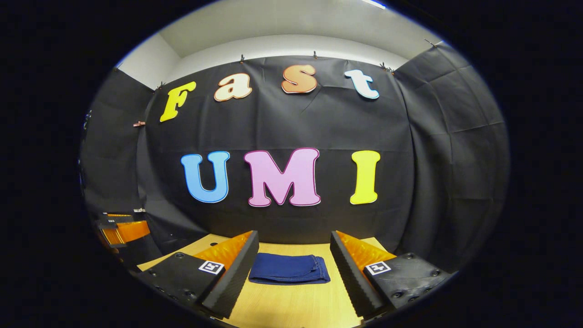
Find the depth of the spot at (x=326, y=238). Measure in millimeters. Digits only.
626

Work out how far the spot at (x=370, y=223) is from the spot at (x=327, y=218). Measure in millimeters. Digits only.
242

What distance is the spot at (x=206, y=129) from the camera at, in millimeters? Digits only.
611

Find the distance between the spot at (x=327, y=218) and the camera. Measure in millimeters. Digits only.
619

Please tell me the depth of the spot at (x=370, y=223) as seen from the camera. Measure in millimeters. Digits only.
615

